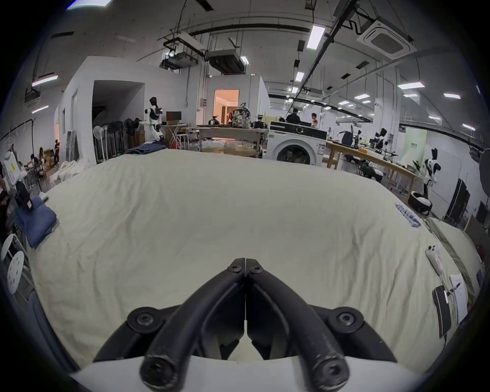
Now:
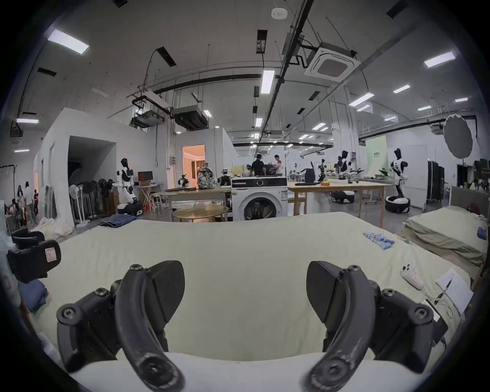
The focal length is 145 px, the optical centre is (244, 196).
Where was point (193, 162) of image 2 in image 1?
[224, 107]
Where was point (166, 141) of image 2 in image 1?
[198, 83]
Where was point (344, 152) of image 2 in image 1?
[383, 130]
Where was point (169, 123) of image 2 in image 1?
[203, 65]
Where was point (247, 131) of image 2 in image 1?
[285, 84]
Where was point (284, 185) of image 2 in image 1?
[323, 139]
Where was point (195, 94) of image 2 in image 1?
[233, 39]
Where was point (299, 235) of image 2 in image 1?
[338, 185]
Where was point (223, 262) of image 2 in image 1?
[265, 189]
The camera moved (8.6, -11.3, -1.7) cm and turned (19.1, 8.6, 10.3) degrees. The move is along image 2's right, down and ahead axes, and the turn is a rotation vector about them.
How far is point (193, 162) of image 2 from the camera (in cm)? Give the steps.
In image 1: (224, 107)
Lens distortion: too large to triangulate
Depth ≈ 659.1 cm
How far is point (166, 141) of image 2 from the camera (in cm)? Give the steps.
In image 1: (198, 83)
Lens distortion: too large to triangulate
Depth ≈ 537.7 cm
